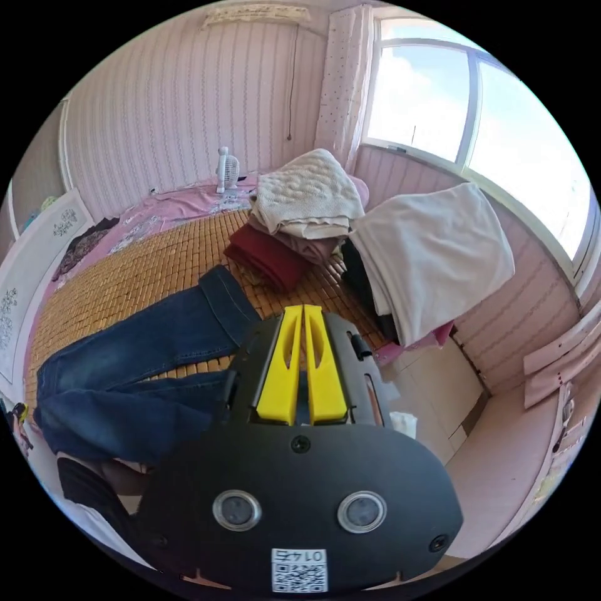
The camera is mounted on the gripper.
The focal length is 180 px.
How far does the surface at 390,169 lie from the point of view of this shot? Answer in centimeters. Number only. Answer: 111
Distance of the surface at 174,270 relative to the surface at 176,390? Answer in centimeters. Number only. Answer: 41
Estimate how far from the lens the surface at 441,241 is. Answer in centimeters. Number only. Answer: 23
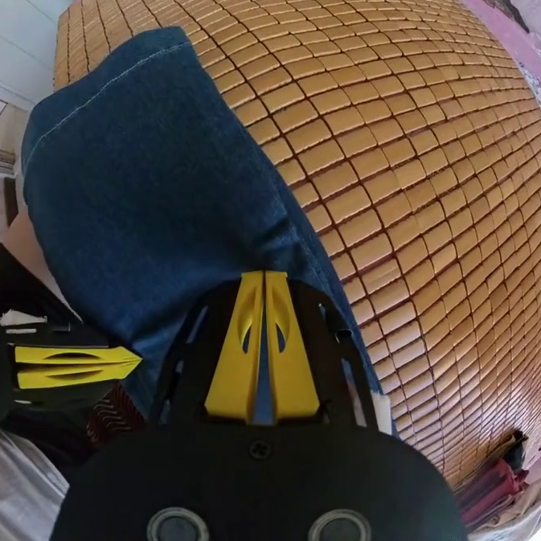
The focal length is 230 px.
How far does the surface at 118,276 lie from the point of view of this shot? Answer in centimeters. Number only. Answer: 19
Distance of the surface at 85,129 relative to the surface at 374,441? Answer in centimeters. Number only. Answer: 34
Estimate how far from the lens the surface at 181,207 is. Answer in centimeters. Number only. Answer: 19
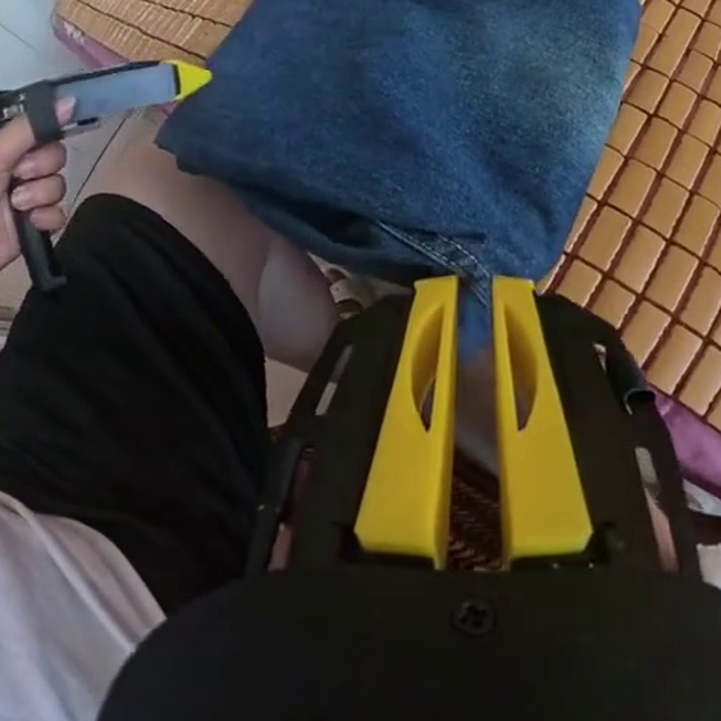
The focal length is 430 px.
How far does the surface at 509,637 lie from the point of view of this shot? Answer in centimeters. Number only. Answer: 5
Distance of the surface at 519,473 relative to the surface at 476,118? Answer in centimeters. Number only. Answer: 24
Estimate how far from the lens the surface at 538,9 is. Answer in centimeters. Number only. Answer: 21
